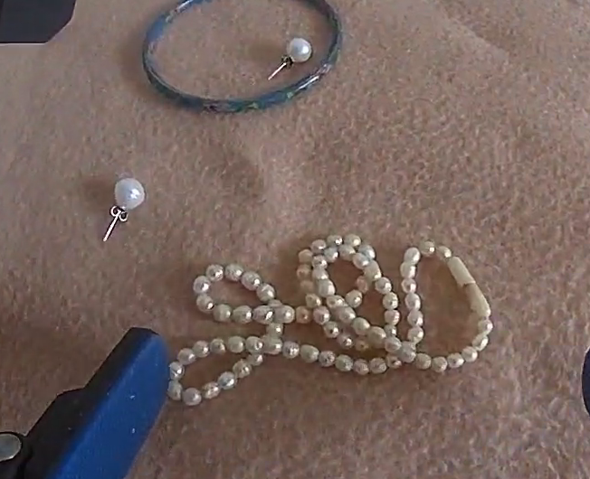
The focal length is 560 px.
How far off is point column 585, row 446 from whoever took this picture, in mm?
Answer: 113
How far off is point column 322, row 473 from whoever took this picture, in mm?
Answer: 117
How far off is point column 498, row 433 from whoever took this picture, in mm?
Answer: 118
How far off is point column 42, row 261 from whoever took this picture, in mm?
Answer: 148
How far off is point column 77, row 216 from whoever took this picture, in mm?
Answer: 154
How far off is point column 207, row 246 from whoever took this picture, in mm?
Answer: 148
